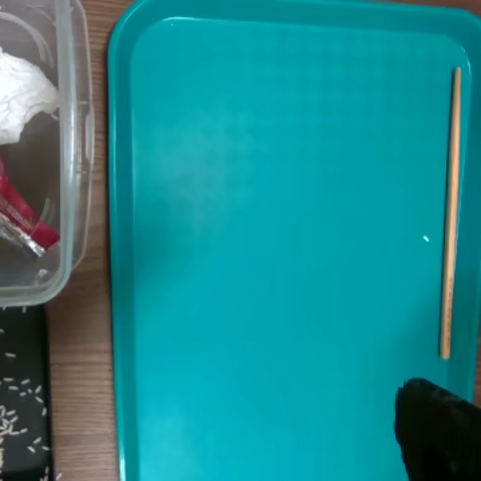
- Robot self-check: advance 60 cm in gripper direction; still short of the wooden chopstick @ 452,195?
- no
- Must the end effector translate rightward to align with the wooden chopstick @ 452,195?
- yes
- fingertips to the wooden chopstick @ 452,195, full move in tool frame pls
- right by 21.2 cm; down by 4.9 cm; forward by 26.1 cm
